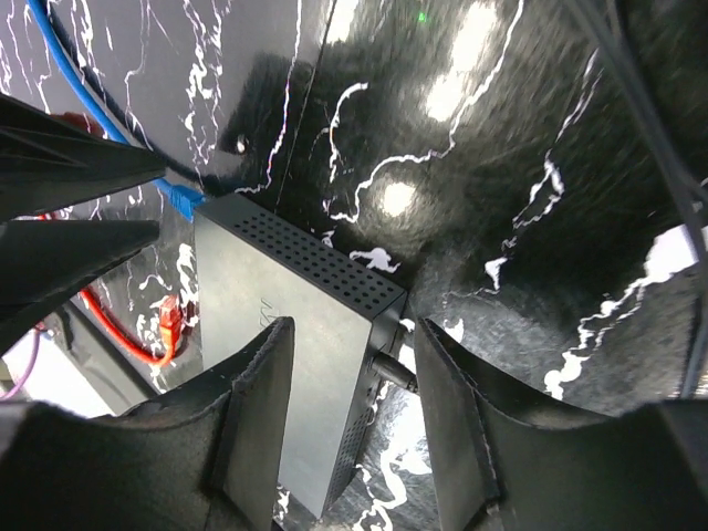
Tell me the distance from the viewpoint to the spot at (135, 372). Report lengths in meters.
About 0.431 meters.
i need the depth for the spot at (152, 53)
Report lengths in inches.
Approximately 8.1 inches.
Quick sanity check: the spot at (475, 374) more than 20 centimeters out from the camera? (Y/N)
N
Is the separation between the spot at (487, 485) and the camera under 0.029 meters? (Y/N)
N
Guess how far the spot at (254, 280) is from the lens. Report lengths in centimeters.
It's 18.5 centimeters away.
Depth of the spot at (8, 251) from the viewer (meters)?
Maybe 0.182 meters.
